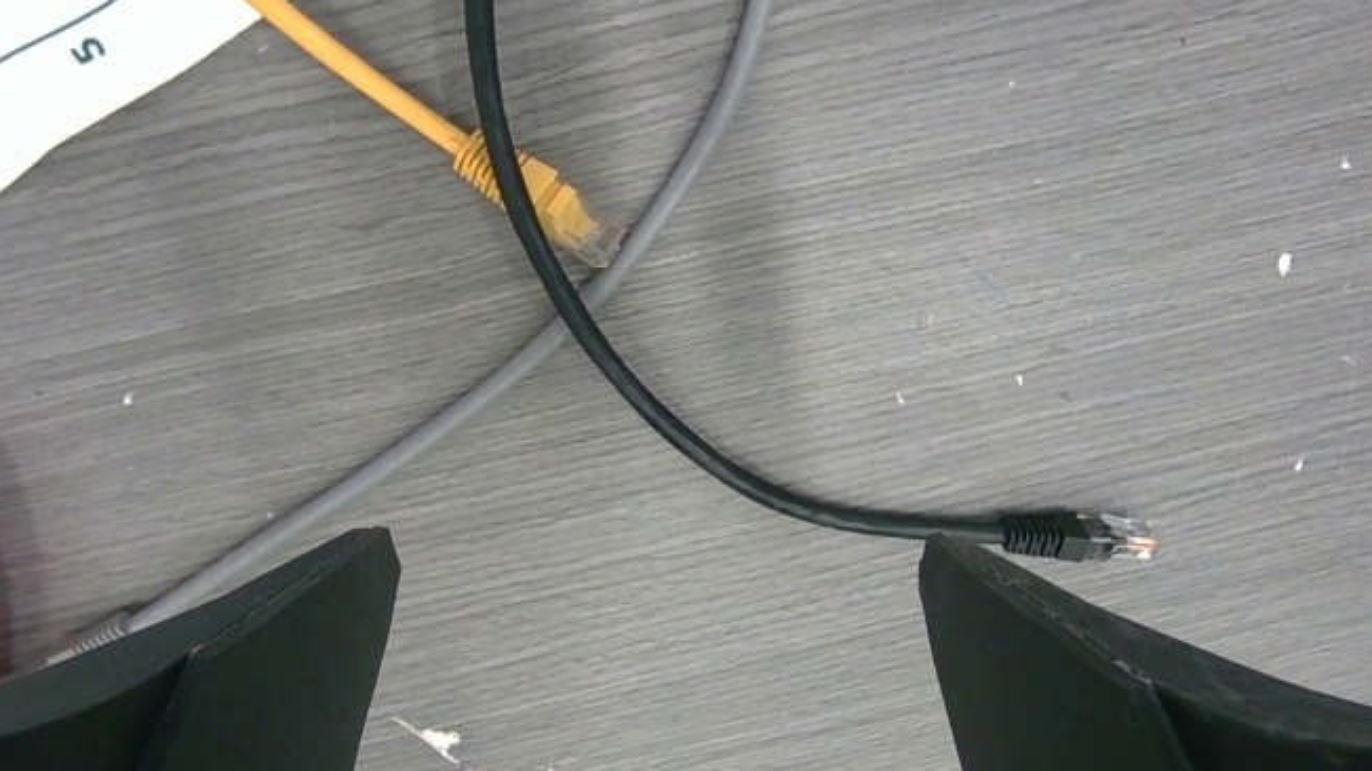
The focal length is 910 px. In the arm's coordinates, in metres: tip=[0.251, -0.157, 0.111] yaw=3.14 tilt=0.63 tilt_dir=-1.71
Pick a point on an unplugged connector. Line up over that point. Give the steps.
Unplugged connector: at (1065, 536)
Where the gripper would land: (622, 415)
Error right in the image ≈ 0.124 m
Error up in the image ≈ -0.035 m
Image right, in the arm's axes = (cos(yaw), sin(yaw)) = (cos(3.14), sin(3.14)) = (-1.000, 0.002)
Image up, in the arm's axes = (-sin(yaw), cos(yaw)) = (-0.002, -1.000)
Move = error right × image right + error up × image up = 0.124 × (-1.000, 0.002) + (-0.035) × (-0.002, -1.000) = (-0.124, 0.035) m
Target = tip + move = (0.251, -0.157) + (-0.124, 0.035) = (0.127, -0.122) m
Length of the move = √((-0.124)² + 0.035²) = 0.129 m
Lined up already (within 0.02 m)? 0.129 ≥ 0.02, so no
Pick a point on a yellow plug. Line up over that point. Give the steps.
Yellow plug: at (576, 226)
Where the gripper would land: (622, 415)
Error right in the image ≈ -0.011 m
Error up in the image ≈ 0.050 m
Image right, in the arm's axes = (cos(yaw), sin(yaw)) = (cos(3.14), sin(3.14)) = (-1.000, 0.002)
Image up, in the arm's axes = (-sin(yaw), cos(yaw)) = (-0.002, -1.000)
Move = error right × image right + error up × image up = -0.011 × (-1.000, 0.002) + 0.050 × (-0.002, -1.000) = (0.011, -0.050) m
Target = tip + move = (0.251, -0.157) + (0.011, -0.050) = (0.262, -0.207) m
Length of the move = √(0.011² + (-0.050)²) = 0.051 m
Lined up already (within 0.02 m)? 0.051 ≥ 0.02, so no
